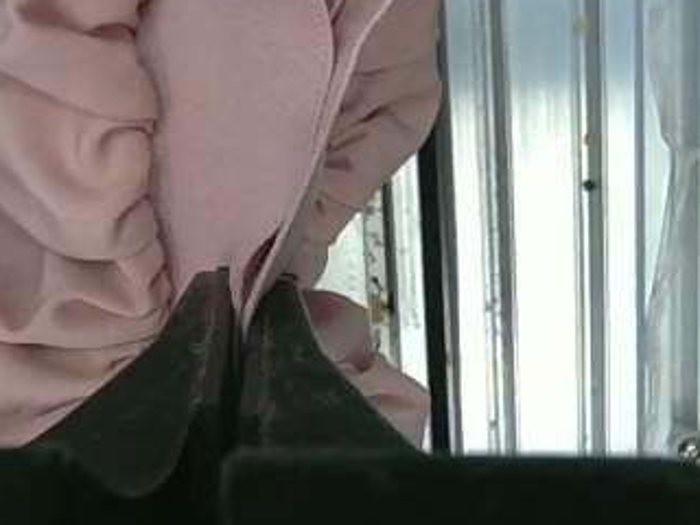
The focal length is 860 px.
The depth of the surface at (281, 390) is 9.2 centimetres.
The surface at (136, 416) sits 8.5 centimetres from the camera.
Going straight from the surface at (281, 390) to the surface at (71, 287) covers 11.8 centimetres.
